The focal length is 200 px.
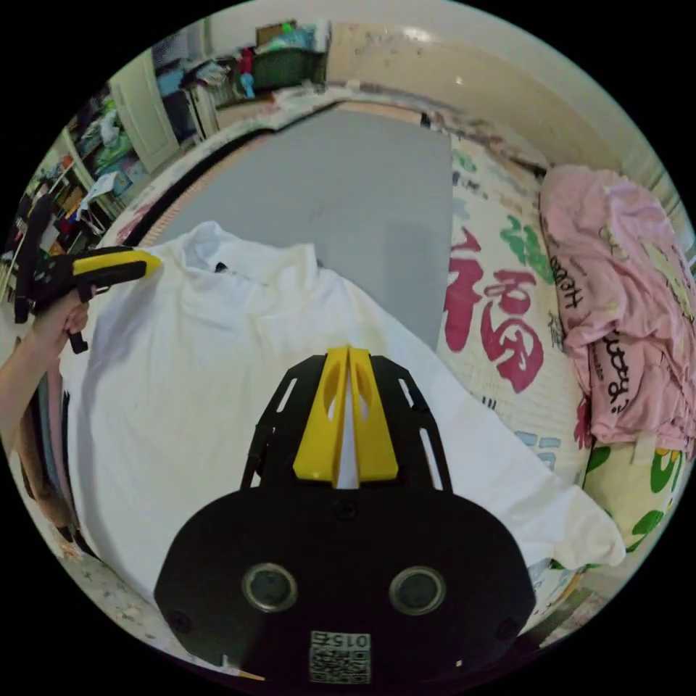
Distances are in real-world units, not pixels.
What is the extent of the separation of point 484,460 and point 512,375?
0.362ft

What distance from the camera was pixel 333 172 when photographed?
284 millimetres

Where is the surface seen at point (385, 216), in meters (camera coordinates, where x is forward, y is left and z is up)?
(0.256, -0.051, 0.199)

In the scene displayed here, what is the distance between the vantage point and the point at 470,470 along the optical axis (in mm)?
180

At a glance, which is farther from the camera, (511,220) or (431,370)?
(511,220)

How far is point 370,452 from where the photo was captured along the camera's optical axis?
0.214 feet

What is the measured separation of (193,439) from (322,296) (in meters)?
0.20

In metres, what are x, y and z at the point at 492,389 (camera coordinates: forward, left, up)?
(0.203, -0.167, -0.042)

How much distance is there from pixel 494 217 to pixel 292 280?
40.7 cm

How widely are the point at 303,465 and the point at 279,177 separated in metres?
0.43

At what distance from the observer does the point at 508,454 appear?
0.18m

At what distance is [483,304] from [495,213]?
26.4cm

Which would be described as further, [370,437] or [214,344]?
[214,344]

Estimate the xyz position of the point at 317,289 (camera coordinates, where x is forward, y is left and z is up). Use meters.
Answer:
(0.205, 0.033, 0.067)

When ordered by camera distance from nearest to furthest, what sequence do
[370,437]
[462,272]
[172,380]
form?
[370,437] < [172,380] < [462,272]

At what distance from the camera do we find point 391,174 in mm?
294

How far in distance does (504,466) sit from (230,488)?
304mm

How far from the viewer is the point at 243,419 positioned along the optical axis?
16.9 cm

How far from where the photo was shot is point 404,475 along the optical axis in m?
0.06

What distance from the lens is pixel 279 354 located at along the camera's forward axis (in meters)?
0.19

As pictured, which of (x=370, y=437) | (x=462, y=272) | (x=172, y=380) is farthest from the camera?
(x=462, y=272)

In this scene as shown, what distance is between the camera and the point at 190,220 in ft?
0.79

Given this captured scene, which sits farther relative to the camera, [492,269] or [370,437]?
[492,269]
